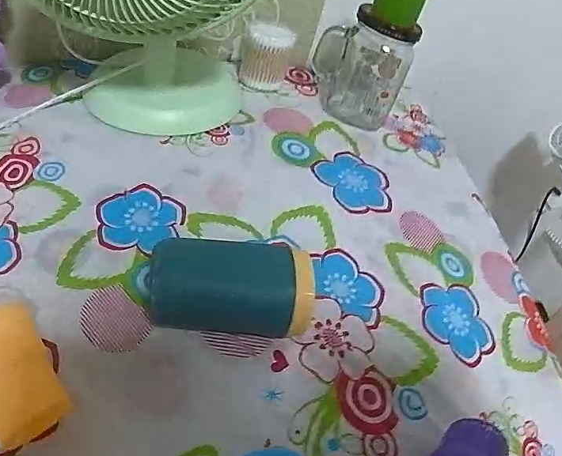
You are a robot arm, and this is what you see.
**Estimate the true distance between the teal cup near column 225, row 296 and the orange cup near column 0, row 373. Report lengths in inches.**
6 inches

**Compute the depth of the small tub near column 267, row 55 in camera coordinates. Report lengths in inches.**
22 inches

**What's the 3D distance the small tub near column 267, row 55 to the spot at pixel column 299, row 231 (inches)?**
9 inches

